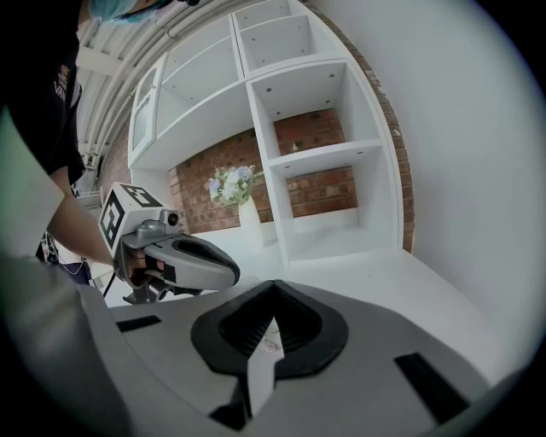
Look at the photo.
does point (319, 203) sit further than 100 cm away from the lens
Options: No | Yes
No

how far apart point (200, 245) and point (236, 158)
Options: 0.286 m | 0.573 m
0.573 m

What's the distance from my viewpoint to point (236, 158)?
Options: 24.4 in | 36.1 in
24.4 in

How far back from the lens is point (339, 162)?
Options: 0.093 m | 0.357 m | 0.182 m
0.357 m

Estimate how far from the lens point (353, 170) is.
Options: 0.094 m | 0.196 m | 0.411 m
0.411 m

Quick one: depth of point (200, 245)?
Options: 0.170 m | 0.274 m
0.170 m

